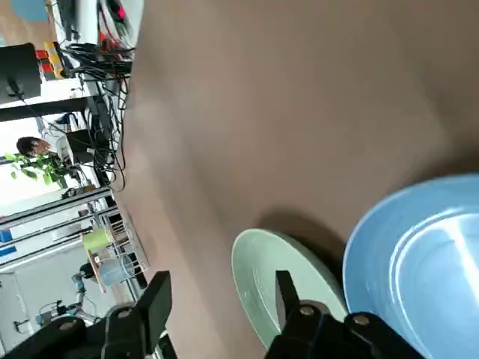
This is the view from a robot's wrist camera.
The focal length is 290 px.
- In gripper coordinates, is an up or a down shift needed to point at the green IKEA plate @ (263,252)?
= down
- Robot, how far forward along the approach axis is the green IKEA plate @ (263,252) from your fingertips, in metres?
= 0.188
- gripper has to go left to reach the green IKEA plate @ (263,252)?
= No
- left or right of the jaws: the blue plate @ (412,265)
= right
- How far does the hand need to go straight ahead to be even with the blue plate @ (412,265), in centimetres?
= 4.4
